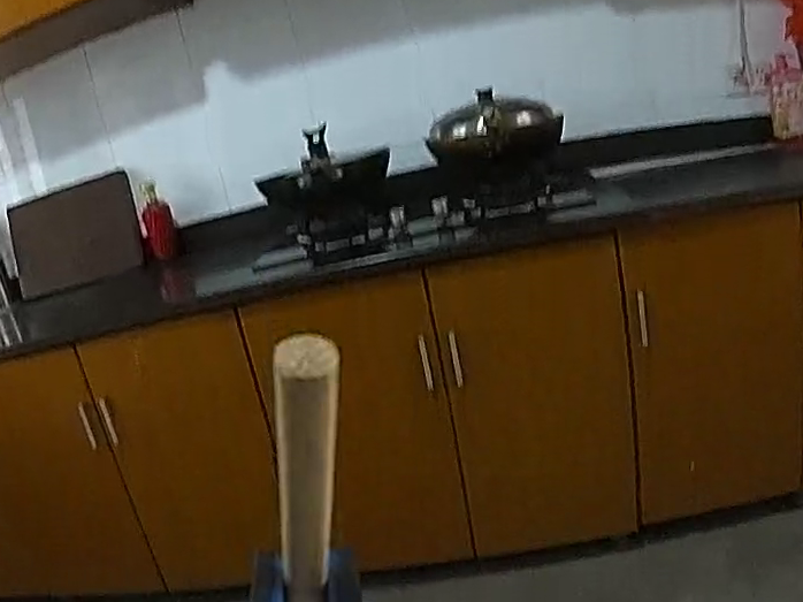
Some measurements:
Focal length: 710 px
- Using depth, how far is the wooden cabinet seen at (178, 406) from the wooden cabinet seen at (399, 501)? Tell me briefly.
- roughly 508 mm
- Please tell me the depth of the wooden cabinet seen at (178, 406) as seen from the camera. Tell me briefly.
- Depth: 1480 mm.
